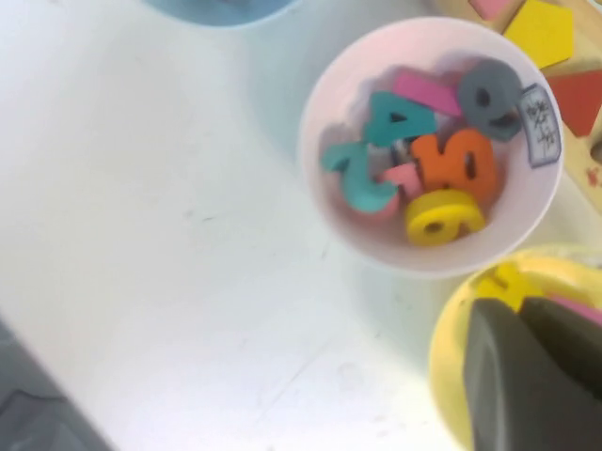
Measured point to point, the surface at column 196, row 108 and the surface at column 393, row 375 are 18 centimetres apart.
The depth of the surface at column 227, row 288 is 31 centimetres.
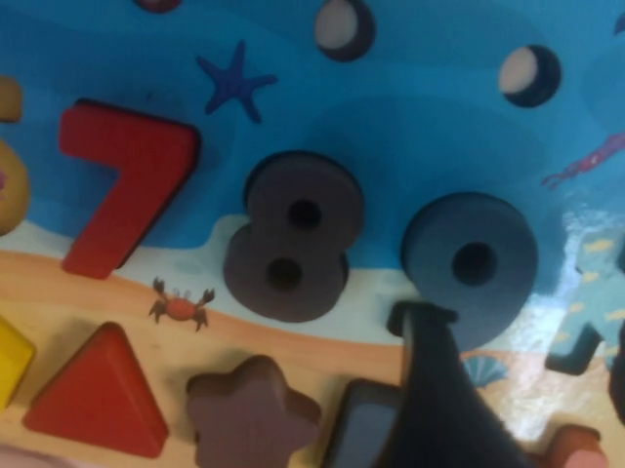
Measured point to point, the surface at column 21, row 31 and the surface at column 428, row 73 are 8 centimetres apart.
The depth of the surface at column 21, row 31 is 12 centimetres.
